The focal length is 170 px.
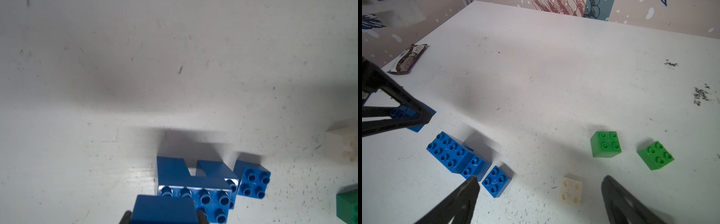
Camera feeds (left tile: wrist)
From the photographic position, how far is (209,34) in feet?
0.595

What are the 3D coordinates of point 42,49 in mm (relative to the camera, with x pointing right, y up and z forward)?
(-135, 57, 158)

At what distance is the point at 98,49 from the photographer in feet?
0.545

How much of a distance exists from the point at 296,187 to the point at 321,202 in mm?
43

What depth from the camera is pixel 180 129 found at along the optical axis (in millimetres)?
189

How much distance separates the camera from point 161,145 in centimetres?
18.8

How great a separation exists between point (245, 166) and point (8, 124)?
254 mm

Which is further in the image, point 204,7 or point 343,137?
point 343,137

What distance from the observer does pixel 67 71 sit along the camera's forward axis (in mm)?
164

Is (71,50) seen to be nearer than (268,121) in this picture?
Yes

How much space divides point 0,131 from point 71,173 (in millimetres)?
82

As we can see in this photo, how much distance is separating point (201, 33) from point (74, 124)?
0.520ft

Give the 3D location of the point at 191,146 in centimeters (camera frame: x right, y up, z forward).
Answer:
(1.3, -3.7, 19.4)

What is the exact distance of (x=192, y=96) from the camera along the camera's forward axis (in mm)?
186

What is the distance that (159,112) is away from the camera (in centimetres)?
18.3

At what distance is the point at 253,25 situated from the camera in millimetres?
187

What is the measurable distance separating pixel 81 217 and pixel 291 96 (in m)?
0.274

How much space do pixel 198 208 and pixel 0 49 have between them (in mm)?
232

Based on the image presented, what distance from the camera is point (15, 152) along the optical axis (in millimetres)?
163

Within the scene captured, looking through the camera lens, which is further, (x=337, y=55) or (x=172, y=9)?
(x=337, y=55)

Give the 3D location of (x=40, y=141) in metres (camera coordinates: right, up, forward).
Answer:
(-0.148, -0.030, 0.166)
